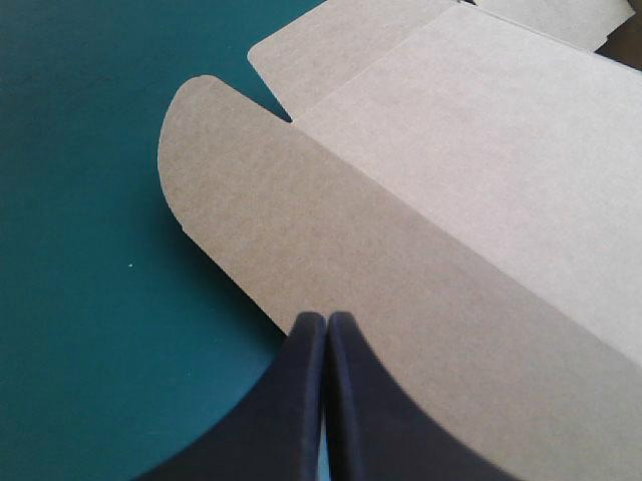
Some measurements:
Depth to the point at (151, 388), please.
Approximately 0.281 m.
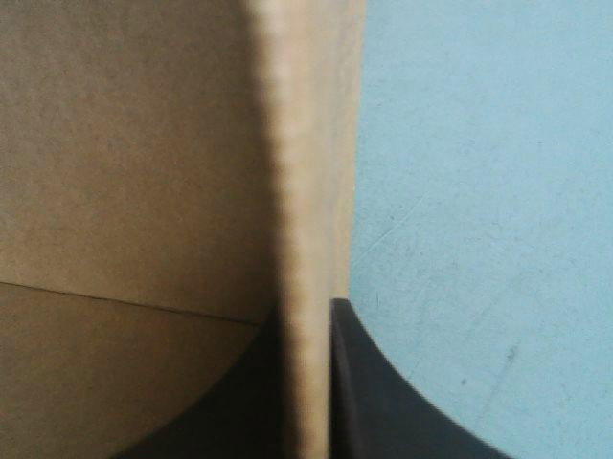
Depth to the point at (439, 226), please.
Approximately 0.325 m.
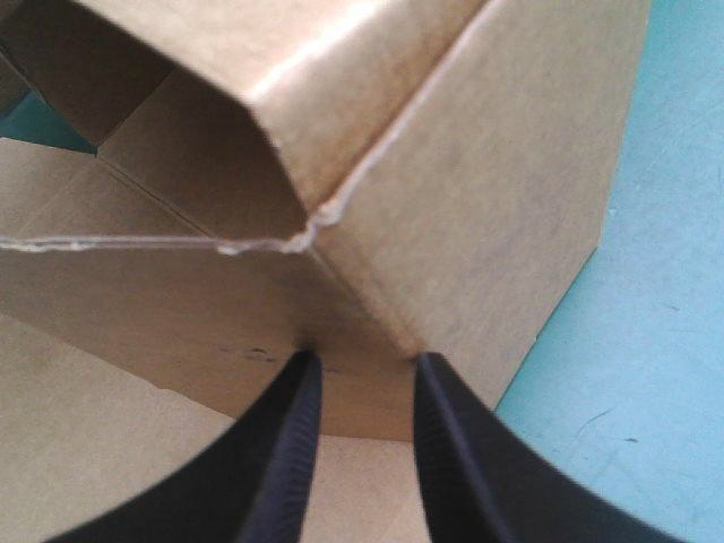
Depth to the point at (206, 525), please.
Approximately 0.061 m.
